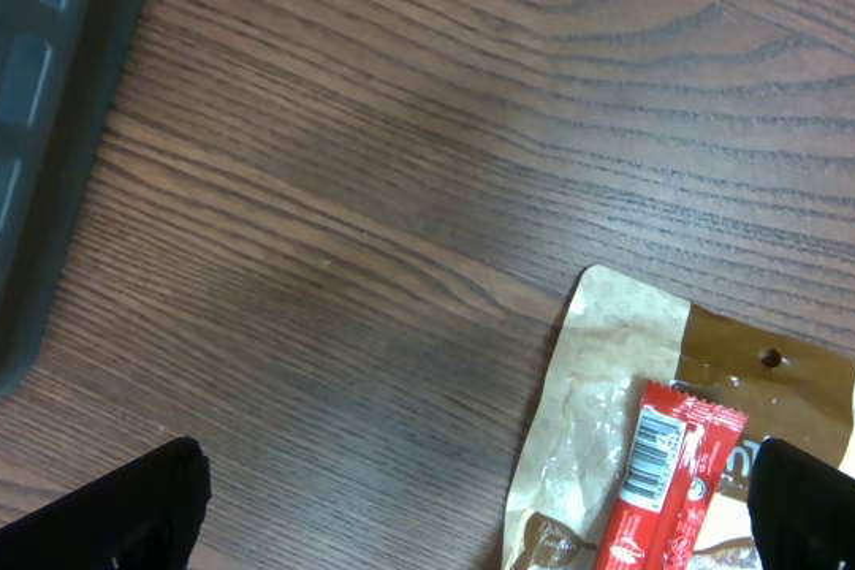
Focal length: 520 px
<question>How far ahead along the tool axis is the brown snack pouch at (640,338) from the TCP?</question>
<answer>94 millimetres.</answer>
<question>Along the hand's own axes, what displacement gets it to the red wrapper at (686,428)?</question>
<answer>Right: 72 millimetres, then down: 46 millimetres, then forward: 63 millimetres.</answer>
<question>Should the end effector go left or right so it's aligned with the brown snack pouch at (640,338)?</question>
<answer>Right.</answer>
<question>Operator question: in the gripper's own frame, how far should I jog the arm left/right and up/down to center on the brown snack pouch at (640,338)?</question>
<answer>Right: 63 millimetres, then down: 30 millimetres.</answer>
